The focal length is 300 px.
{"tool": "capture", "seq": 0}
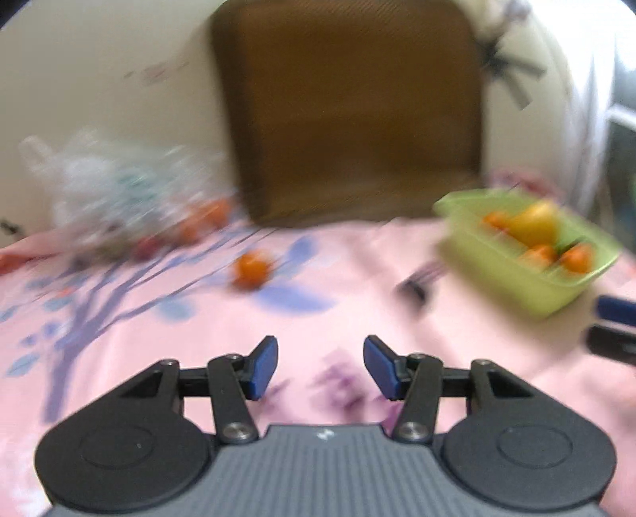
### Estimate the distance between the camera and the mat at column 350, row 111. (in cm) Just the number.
33.9

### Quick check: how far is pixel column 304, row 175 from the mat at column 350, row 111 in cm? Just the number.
10.5

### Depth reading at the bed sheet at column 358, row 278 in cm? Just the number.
25.2

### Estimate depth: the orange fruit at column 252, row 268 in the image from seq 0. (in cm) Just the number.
23.5

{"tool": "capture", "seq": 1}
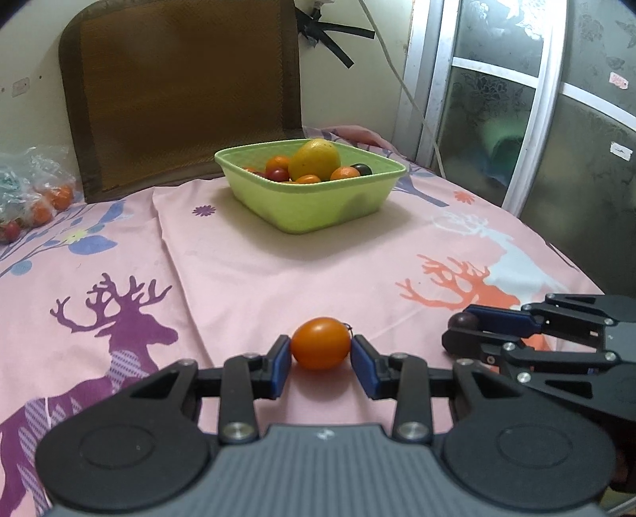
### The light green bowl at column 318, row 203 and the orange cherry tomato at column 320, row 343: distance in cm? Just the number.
14.0

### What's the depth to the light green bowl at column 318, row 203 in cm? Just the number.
24.3

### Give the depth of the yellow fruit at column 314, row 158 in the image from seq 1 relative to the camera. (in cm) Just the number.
30.3

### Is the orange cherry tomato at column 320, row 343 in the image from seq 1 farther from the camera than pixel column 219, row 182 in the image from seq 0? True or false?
false

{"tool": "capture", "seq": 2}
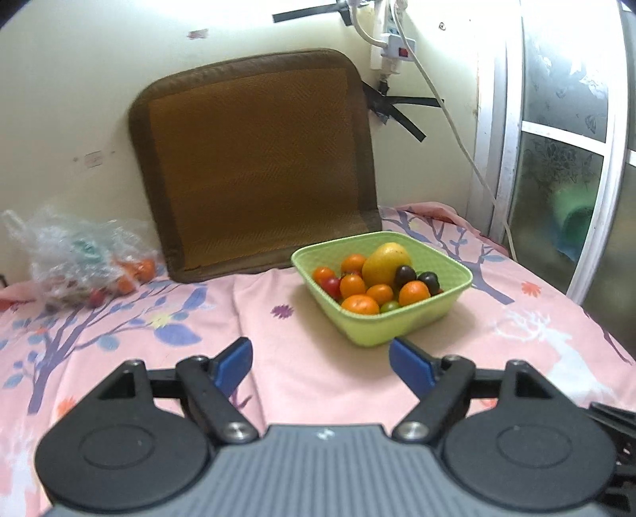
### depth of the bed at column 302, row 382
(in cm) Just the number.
25.2

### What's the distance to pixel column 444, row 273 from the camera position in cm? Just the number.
34.7

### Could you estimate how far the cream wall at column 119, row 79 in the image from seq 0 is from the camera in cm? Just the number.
25.1

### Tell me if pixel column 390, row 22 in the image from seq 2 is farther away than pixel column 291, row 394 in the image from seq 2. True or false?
true

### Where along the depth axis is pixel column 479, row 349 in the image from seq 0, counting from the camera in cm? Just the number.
18.0

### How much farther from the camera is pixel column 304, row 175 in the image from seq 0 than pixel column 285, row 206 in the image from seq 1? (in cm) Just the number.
13.7

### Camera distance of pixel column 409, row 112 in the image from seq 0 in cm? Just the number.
35.1

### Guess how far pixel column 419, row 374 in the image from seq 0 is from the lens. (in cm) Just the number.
8.7

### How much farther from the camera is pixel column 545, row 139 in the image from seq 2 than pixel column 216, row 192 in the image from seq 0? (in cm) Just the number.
6.8

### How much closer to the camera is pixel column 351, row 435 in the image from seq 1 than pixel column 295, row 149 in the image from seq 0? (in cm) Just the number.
29.9

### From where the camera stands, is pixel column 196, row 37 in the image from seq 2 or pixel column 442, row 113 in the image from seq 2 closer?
pixel column 196, row 37 in the image from seq 2

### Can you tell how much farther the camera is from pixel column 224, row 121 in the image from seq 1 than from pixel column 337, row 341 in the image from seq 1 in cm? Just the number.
27.1

